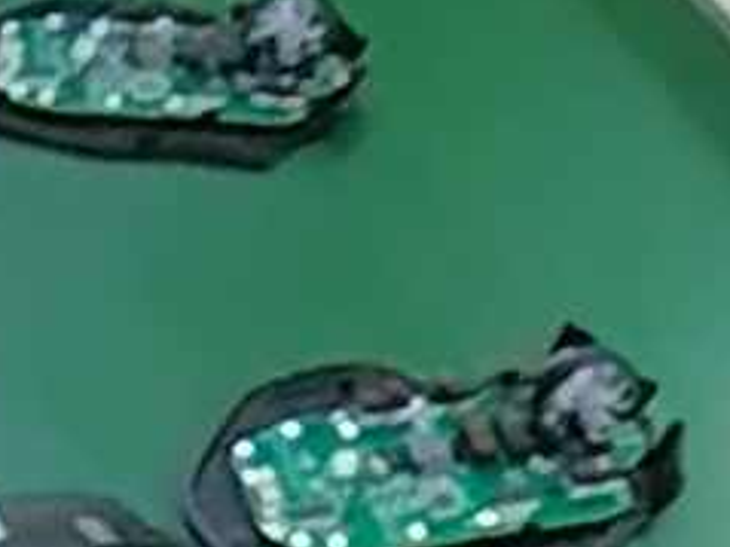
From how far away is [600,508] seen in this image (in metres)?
0.50

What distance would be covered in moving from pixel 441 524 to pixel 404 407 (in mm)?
35

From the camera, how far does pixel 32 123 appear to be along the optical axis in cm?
60.2

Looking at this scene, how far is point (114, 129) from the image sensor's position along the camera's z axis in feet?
1.97

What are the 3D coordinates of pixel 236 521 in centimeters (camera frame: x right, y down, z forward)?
(-3.0, 5.8, 49.2)

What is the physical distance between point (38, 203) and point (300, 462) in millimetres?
129

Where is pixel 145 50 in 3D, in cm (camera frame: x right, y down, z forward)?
(-6.4, -6.5, 61.5)

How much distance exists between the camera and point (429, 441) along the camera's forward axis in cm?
50.8

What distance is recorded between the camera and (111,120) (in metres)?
0.60

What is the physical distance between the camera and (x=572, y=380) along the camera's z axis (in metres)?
0.51

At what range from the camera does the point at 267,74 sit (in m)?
0.61

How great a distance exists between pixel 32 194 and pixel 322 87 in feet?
0.30

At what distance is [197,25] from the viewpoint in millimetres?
622

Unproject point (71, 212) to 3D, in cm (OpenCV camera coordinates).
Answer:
(-8.1, -1.7, 58.2)

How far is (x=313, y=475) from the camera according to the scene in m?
0.50

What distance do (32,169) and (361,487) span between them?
15.5 centimetres

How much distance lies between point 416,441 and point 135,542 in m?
0.08
